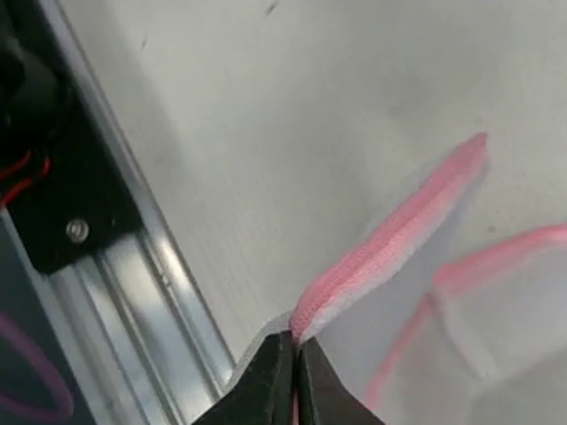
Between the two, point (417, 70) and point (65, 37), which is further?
point (65, 37)

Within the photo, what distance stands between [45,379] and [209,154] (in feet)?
0.54

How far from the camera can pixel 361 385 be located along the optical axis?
0.35m

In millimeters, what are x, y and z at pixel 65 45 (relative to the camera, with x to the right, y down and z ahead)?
(-131, -100, 404)

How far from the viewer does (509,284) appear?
1.152ft

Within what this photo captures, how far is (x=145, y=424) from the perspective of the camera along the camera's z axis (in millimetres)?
372

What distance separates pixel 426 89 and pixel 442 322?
0.427 ft

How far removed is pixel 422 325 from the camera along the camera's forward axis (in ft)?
1.17

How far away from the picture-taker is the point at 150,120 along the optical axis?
1.291 feet

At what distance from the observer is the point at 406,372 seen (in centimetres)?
35.4

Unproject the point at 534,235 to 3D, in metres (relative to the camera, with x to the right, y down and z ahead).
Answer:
(0.136, 0.013, 0.352)

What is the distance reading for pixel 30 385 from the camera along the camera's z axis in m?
0.39

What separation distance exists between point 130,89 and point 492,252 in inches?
9.07

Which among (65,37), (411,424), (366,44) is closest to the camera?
(411,424)

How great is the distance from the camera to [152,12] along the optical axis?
0.40 m

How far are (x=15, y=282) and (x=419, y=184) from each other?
24.6 centimetres

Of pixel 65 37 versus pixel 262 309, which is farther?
pixel 65 37

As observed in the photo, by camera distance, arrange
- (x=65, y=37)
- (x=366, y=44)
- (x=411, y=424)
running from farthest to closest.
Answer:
(x=65, y=37), (x=366, y=44), (x=411, y=424)

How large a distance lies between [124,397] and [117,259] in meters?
0.08

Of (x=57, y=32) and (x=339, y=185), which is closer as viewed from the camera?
(x=339, y=185)

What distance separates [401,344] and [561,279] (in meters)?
0.09

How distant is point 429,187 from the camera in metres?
0.36

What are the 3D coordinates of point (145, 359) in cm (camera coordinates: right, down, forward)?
(-7.9, 8.5, 37.7)
